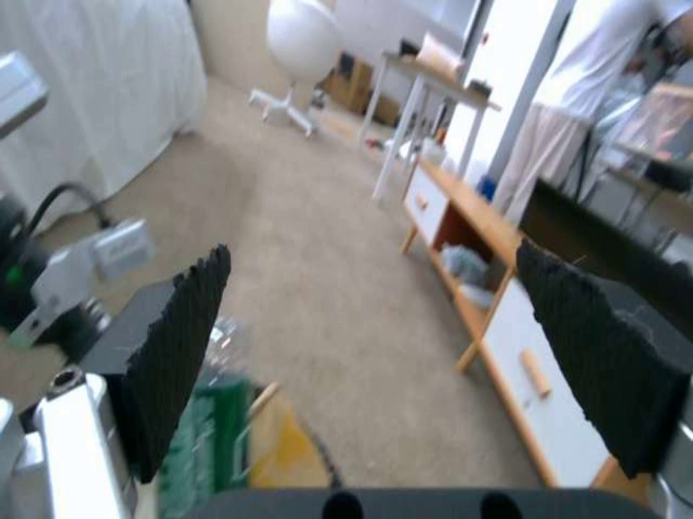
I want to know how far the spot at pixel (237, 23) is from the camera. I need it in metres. 3.034 m.
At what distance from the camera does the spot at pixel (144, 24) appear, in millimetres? 1244 mm.
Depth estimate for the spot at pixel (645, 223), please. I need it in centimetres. 237.4 cm.
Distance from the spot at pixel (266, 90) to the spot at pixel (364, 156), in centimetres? 100.9 cm.
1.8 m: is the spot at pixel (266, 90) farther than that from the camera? Yes.
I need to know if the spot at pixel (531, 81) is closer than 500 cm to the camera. Yes.
